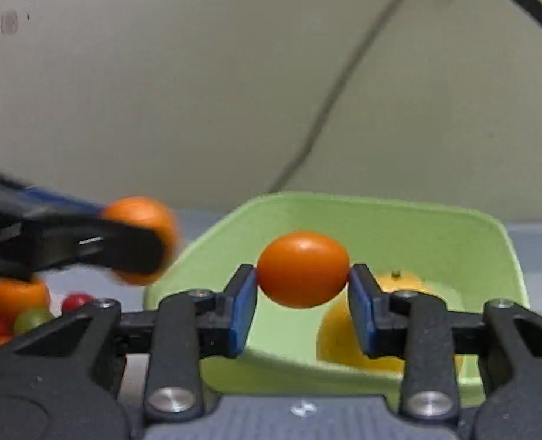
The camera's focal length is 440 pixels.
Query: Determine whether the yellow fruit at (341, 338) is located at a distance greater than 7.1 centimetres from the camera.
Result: yes
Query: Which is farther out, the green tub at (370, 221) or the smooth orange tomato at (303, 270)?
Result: green tub
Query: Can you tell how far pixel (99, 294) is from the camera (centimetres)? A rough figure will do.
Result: 30
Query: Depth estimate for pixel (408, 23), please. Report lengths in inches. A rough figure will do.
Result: 13
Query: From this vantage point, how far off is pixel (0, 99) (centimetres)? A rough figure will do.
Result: 48
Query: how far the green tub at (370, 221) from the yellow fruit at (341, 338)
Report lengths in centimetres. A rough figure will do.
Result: 14
